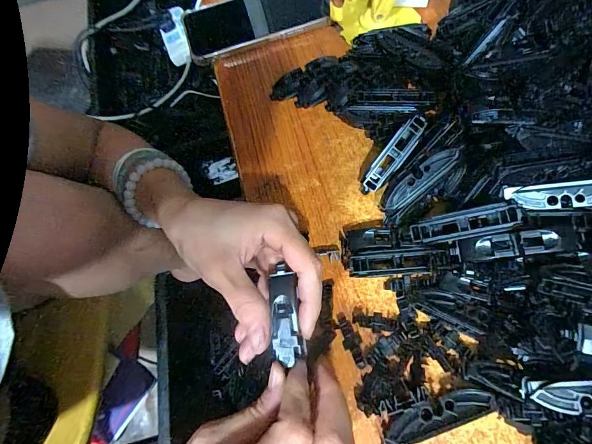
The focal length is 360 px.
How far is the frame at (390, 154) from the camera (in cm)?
30.9
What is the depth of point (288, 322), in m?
0.210
